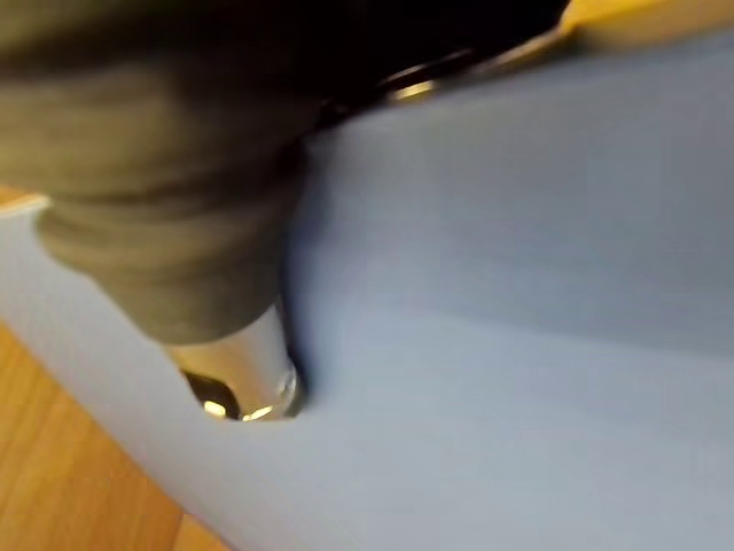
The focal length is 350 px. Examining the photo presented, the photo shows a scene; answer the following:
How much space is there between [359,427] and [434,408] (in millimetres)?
49

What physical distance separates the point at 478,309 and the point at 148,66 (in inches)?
3.53

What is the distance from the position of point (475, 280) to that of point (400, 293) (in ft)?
0.07

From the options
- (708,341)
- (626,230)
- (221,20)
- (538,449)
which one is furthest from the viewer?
(538,449)

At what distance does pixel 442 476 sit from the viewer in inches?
5.93

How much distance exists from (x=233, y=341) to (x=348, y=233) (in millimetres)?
40

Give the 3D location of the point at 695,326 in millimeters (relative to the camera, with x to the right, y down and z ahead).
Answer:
(95, 11, 96)

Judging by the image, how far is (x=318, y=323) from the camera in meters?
0.12

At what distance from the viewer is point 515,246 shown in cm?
8.1

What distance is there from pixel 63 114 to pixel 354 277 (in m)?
0.07

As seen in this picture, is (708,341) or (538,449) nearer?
(708,341)

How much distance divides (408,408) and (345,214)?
75 mm

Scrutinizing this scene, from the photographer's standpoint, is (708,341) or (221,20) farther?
(708,341)

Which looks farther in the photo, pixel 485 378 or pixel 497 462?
pixel 497 462

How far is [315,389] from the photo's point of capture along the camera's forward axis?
0.15m

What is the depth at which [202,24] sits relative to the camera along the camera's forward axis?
4.8cm

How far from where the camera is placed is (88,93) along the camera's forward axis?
0.07 meters

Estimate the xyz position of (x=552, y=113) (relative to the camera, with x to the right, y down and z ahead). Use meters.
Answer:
(0.037, -0.033, 0.065)

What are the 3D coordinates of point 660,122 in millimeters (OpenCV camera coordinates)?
(55, -30, 62)

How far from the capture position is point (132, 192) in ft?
0.27

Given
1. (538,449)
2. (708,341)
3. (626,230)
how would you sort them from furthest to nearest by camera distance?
(538,449) > (708,341) > (626,230)

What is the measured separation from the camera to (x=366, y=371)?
12.3 cm

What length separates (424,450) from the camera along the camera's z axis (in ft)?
0.46
